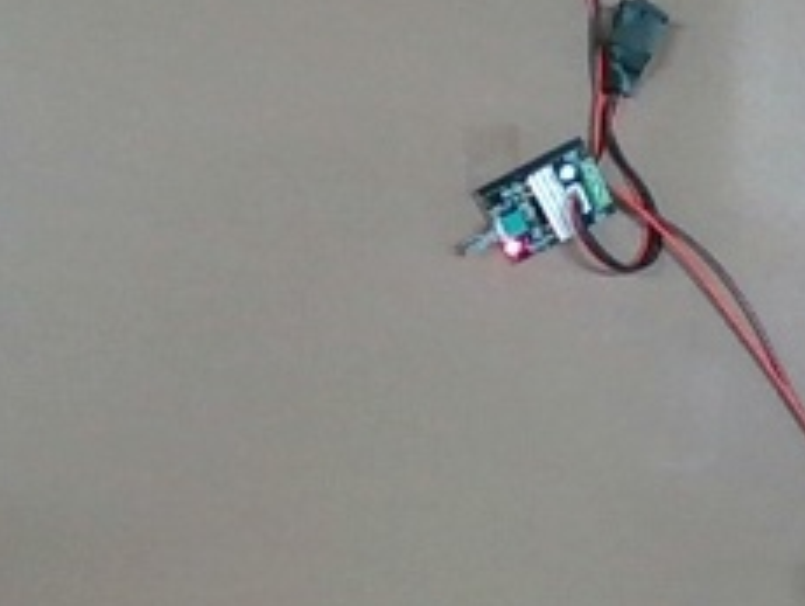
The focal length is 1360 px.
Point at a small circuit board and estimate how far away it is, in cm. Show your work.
Pixel: (551, 197)
Edge pixels: (467, 242), (599, 176)
Apparent size = sqrt((599 - 467)**2 + (242 - 176)**2) = 148 px
True size ~ 6.1 cm
Distance = focal length * true size / apparent size = 1360 * 6.1 / 148 = 56.1 cm
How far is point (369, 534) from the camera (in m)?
0.592
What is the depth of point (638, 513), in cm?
59.4
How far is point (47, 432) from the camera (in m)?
0.581
